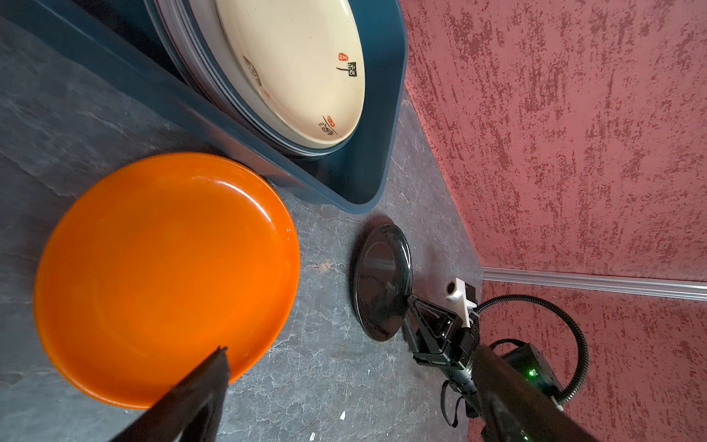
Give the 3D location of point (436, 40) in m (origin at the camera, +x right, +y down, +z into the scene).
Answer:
(0.141, -0.275, 0.410)

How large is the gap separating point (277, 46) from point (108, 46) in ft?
0.416

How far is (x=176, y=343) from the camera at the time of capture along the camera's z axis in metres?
0.160

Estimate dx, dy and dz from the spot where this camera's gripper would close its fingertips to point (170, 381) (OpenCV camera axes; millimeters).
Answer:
(-111, 42, 59)

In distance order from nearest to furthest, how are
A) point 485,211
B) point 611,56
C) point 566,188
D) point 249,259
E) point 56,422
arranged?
point 56,422
point 249,259
point 611,56
point 566,188
point 485,211

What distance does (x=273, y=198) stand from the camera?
208 millimetres

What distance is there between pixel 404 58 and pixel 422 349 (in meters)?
0.369

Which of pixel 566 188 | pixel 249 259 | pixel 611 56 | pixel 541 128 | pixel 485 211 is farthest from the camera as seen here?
pixel 485 211

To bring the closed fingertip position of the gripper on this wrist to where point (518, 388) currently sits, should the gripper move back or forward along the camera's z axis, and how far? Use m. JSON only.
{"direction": "back", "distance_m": 0.023}

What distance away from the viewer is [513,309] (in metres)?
0.837

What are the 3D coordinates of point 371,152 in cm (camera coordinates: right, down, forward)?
(2.1, -6.6, 26.2)

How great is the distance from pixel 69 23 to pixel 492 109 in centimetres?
53.5

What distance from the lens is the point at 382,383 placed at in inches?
14.15

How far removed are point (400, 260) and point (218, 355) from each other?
1.083ft

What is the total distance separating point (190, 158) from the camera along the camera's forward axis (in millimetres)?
161

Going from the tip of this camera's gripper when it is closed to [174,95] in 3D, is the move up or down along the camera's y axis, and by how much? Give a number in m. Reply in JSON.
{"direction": "up", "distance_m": 0.102}

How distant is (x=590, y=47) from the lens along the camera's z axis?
346mm

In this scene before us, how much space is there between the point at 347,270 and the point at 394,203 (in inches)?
5.92

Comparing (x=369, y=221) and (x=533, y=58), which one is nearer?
(x=369, y=221)

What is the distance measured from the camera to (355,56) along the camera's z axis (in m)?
0.252

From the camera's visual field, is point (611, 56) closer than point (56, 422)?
No

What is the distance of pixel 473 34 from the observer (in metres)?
0.384

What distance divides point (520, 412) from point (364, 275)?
259mm

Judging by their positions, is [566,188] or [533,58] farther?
[566,188]

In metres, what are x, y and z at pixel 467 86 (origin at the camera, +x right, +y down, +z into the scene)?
(0.209, -0.224, 0.447)

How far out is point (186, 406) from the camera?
0.071m

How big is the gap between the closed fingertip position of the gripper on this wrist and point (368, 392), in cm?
29.1
